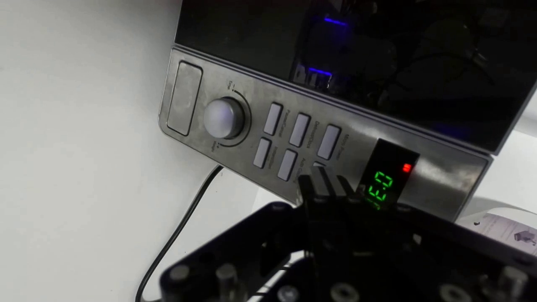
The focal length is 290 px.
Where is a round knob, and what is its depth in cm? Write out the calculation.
Position in the image: (224, 113)
Opposite edges: (224, 97), (224, 138)
Size in the image = 138 - 97 = 41 px
True size ≈ 3.0 cm
Depth = focal length × true size / size in the image = 290 × 3.0 / 41 = 21.2 cm
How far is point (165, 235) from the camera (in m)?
0.367
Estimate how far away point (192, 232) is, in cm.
42.0
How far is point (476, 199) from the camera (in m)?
0.399
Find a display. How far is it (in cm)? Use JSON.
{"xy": [392, 160], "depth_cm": 17.1}
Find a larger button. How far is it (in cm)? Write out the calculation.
Position in the image: (330, 136)
Opposite edges: (322, 158), (334, 126)
Size in the image = √((334 - 322)² + (158 - 126)²) = 34 px
True size ≈ 2.2 cm
Depth = focal length × true size / size in the image = 290 × 2.2 / 34 = 18.8 cm
